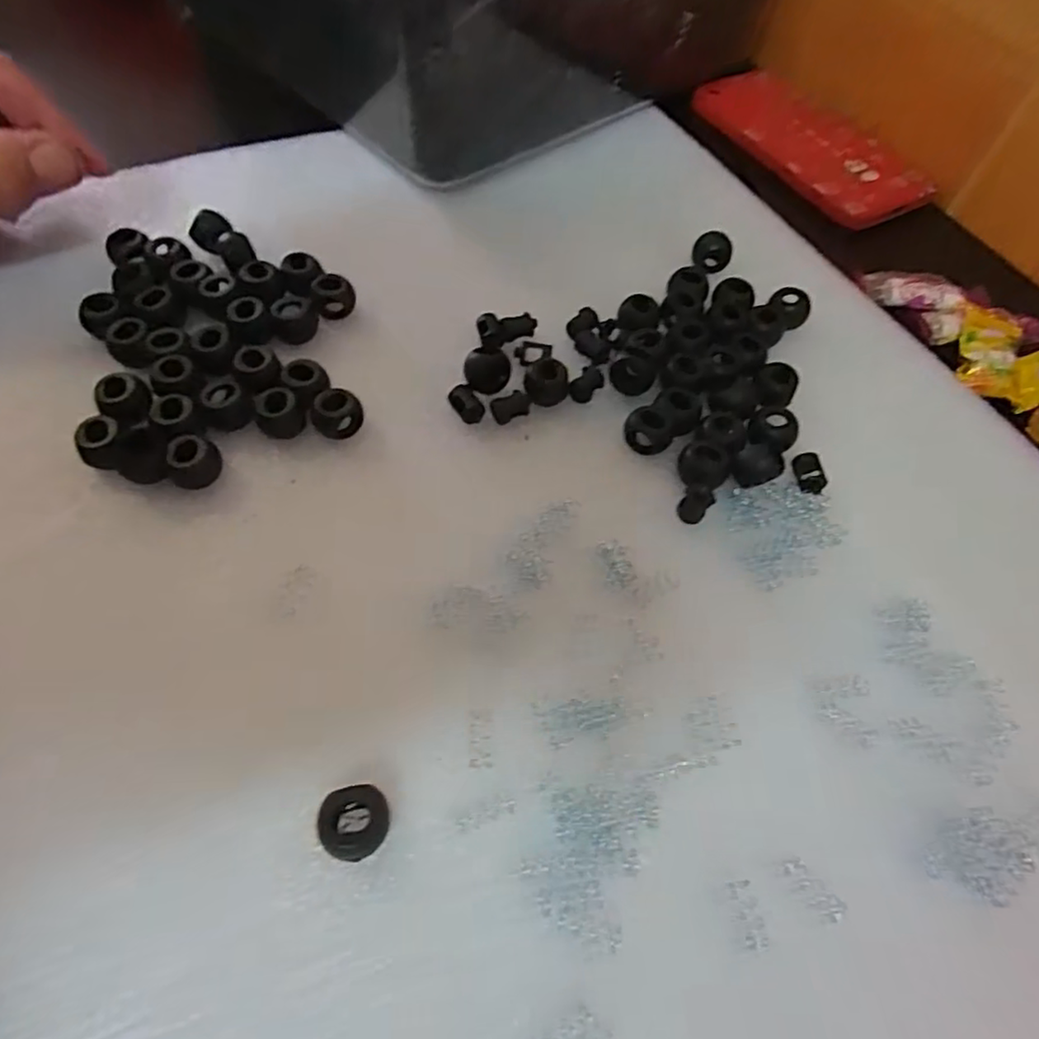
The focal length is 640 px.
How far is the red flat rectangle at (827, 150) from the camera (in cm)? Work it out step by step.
Edges: (720, 79), (899, 215)
True size ≈ 12.7 cm
Size in pixels = √((899 - 720)² + (215 - 79)²) = 225 px
Distance = focal length · true size / size in pixels = 640 · 12.7 / 225 = 36.1 cm
